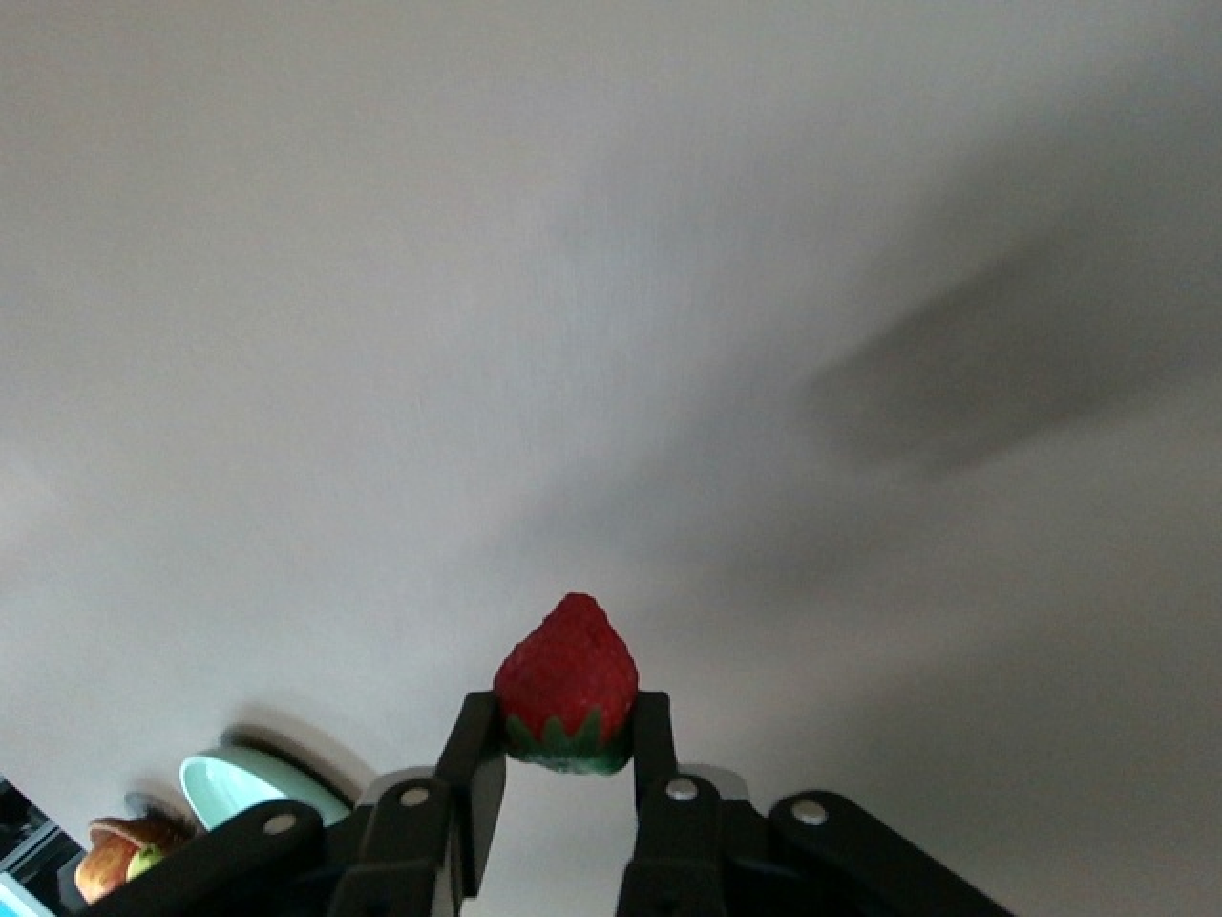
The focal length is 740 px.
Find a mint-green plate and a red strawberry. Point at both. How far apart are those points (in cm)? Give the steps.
Mint-green plate: at (231, 778), depth ≈ 51.1 cm
Red strawberry: at (566, 682), depth ≈ 14.6 cm
Offset in the image plane ≈ 31.3 cm
Depth offset = 51.1 - 14.6 = 36.5 cm
Straight-line distance = √(offset in the image plane² + depth offset²) = √(31.3² + 36.5²) = 48.1 cm
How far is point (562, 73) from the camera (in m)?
0.188
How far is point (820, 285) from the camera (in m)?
0.188
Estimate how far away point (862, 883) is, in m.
0.093
